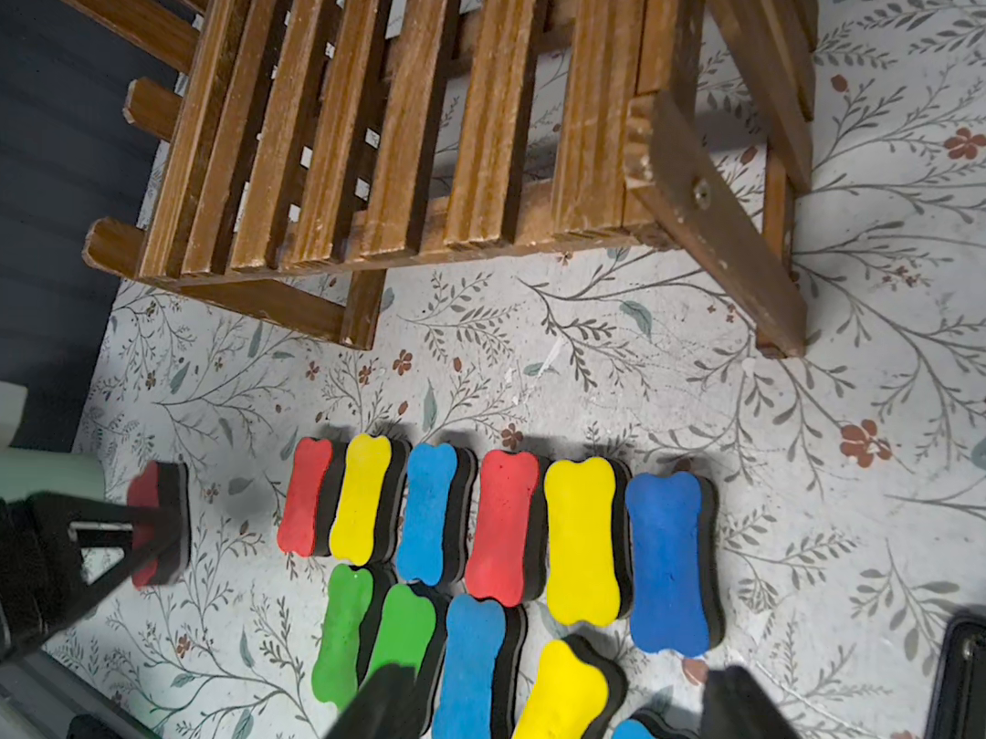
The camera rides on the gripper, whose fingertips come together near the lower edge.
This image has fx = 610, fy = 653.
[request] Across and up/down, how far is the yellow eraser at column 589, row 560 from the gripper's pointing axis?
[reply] 0.9 cm right / 12.6 cm down
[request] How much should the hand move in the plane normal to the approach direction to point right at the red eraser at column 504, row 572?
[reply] 3.3 cm left / 14.8 cm down
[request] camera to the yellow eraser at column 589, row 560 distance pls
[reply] 29.0 cm
